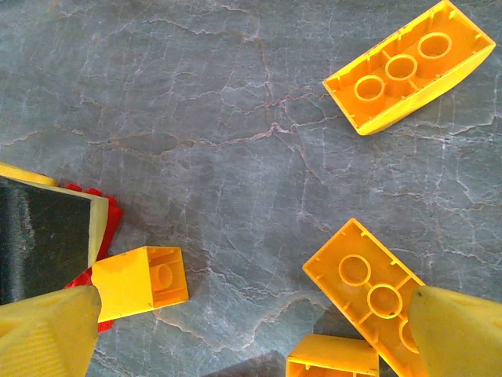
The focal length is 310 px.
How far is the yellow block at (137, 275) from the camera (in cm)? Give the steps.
True span ~ 3.1 cm
Endpoints: (131, 251), (146, 310)
Span in the image = sqrt((146 - 131)**2 + (310 - 251)**2) = 61 px
Depth = focal length * true span / span in the image = 310 * 3.1 / 61 = 15.8 cm
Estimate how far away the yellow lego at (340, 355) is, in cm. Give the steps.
True span ~ 3.5 cm
Endpoints: (289, 355), (377, 355)
Span in the image = 377 - 289 = 88 px
Depth = focal length * true span / span in the image = 310 * 3.5 / 88 = 12.3 cm
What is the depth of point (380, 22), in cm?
16.9
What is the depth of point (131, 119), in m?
0.224
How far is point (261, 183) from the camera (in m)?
0.175
